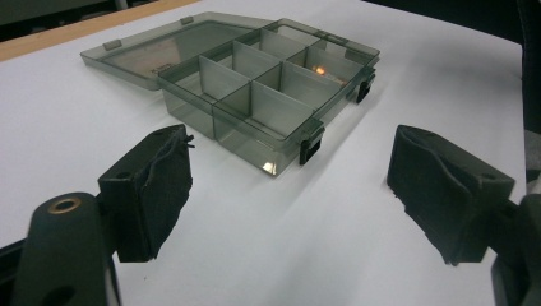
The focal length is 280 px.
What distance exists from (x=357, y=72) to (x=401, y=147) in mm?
190

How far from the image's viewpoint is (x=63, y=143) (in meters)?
0.226

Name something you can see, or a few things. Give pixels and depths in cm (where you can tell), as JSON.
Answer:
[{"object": "orange glint", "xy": [319, 69]}, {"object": "box", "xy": [192, 96], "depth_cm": 21.6}]

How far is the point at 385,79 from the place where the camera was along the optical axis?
0.351 metres

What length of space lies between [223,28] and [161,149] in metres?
0.384

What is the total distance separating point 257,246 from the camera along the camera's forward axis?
17.7cm

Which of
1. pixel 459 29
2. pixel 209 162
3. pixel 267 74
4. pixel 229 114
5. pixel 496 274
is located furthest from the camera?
pixel 459 29

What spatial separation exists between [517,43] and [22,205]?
712mm

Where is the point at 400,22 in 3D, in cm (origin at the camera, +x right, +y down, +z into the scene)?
(24.1, -24.4, 51.3)

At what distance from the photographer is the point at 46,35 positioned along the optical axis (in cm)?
39.0

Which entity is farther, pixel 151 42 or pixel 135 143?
pixel 151 42

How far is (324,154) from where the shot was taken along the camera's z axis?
0.243m

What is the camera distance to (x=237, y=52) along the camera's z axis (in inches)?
11.51

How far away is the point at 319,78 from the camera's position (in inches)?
10.01

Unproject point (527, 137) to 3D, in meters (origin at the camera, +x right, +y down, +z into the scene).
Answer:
(0.279, -0.017, 0.298)

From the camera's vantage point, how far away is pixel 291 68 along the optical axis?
26.5cm

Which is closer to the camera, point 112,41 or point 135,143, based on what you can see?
point 135,143

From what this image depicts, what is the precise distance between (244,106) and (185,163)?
0.521ft
